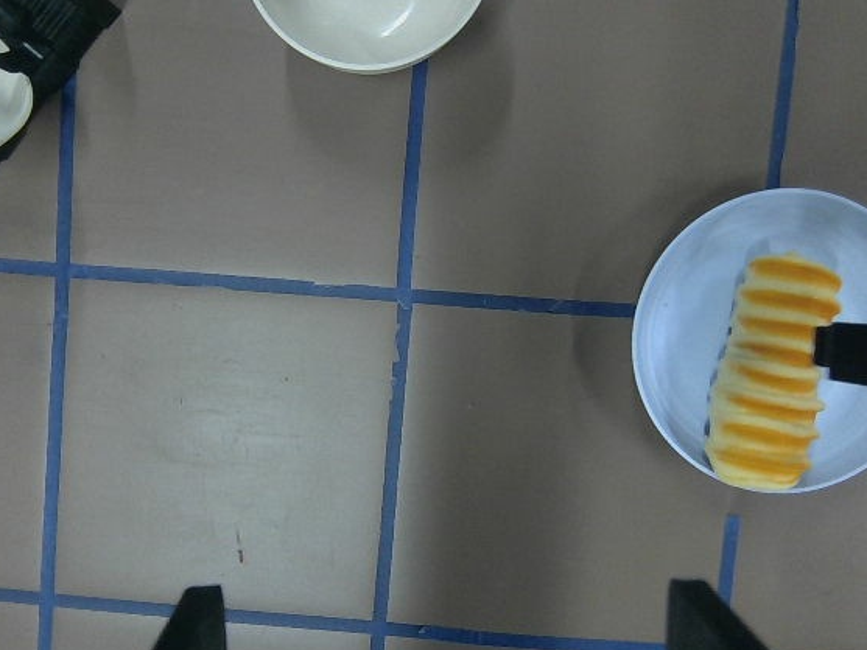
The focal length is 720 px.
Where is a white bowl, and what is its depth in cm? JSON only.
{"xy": [366, 17], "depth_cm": 47.4}
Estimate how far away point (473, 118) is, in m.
0.486
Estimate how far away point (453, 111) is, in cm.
48.6
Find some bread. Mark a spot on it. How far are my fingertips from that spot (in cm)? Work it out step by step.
Where the fingertips would meet: pixel (441, 597), depth ~ 16.0 cm
Bread: pixel (766, 405), depth ~ 45.0 cm
Forward = object depth - fingertip depth = 45.0 - 16.0 = 29.0 cm
Right of the fingertips ~ 22.5 cm
Down from the fingertips ~ -1.6 cm
Total distance = sqrt(forward**2 + right**2 + down**2) = sqrt(29.0**2 + 22.5**2 + (-1.6)**2) = 36.7 cm
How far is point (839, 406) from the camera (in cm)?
49.5
